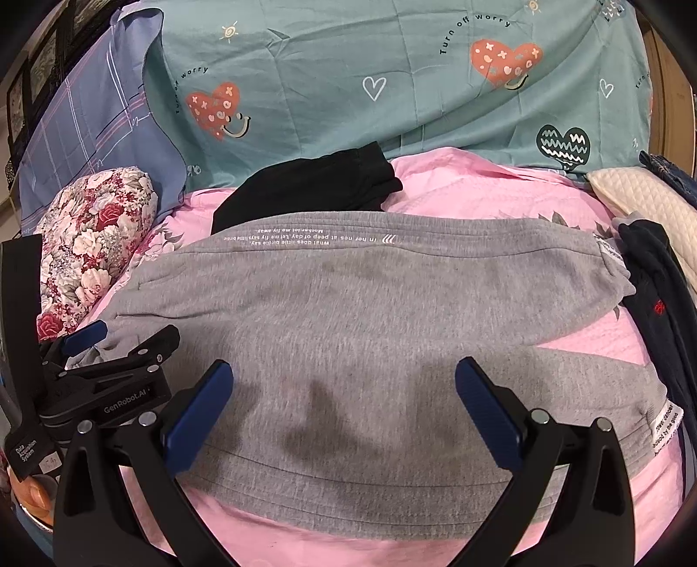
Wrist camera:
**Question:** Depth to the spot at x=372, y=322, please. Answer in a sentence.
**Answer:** The distance from the camera to the spot at x=372, y=322 is 9.8 inches.

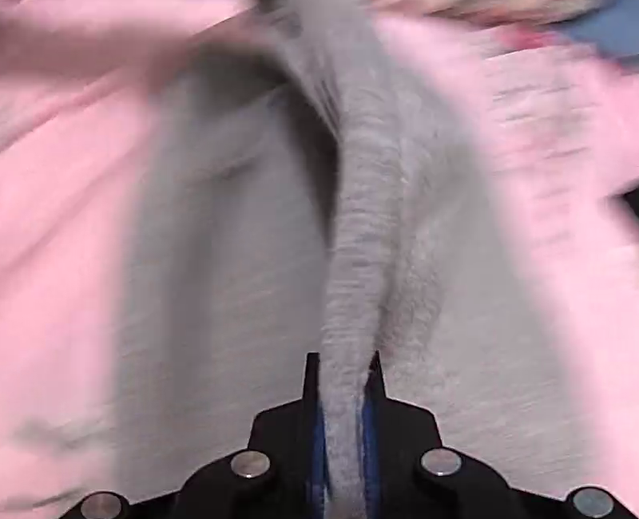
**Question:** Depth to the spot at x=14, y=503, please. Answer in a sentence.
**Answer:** The distance from the camera to the spot at x=14, y=503 is 5.7 inches.

